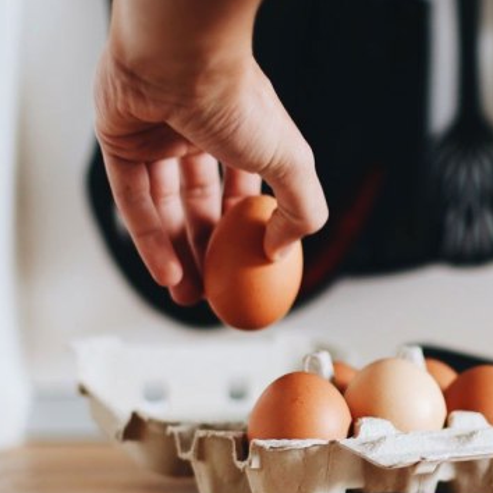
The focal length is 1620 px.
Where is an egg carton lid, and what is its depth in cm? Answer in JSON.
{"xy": [178, 387], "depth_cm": 92.9}
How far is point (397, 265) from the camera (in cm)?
97.9
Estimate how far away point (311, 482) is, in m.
0.678
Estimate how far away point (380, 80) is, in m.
0.982
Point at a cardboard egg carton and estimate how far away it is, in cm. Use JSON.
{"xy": [327, 464], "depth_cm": 67.6}
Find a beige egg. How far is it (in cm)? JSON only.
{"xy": [397, 396], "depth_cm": 70.0}
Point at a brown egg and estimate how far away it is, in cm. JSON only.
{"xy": [249, 269], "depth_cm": 69.7}
